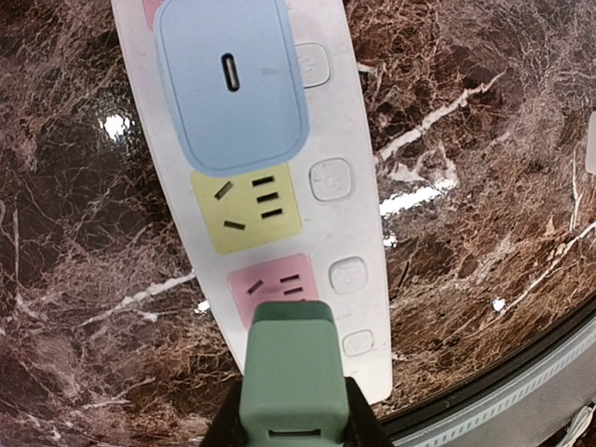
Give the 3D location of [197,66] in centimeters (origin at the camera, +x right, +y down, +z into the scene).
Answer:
(-1.8, -3.1, 5.7)

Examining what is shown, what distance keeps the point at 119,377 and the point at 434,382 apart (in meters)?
0.240

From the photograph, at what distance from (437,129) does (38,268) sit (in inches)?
8.87

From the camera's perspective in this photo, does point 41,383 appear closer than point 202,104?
No

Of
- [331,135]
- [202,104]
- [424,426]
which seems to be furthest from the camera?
[424,426]

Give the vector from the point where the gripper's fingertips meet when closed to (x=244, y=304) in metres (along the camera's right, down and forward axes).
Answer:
(-0.021, -0.021, 0.036)

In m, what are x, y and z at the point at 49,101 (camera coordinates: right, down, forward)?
(-0.110, -0.057, 0.110)

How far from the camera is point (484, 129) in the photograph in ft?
0.487

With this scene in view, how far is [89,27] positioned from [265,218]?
0.115 m

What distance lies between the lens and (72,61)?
10.6 cm

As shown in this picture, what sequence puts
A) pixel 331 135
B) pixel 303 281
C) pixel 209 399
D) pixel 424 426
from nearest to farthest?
pixel 331 135 → pixel 303 281 → pixel 209 399 → pixel 424 426

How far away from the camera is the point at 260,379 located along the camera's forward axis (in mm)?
71

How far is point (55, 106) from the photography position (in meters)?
0.112

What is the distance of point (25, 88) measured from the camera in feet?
0.343

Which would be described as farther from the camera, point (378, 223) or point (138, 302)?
point (138, 302)

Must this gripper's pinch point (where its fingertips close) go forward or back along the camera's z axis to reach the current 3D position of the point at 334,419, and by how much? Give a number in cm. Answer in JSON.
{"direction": "back", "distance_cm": 2.8}

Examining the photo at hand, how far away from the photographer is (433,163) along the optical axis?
0.497 feet

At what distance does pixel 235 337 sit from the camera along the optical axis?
135 mm

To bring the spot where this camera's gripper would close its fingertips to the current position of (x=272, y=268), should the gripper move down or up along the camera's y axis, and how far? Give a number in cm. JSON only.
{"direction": "up", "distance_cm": 3.7}

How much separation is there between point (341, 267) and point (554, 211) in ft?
0.611

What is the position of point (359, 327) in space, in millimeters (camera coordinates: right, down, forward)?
(33, 49, 144)

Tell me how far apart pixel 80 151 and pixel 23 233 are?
0.061 m

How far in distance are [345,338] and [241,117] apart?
0.119m

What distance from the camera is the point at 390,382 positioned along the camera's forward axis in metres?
0.167

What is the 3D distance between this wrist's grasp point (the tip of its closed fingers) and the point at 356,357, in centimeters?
6.9

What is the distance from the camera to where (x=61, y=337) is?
0.157 m

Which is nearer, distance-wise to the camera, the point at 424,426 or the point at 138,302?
the point at 138,302
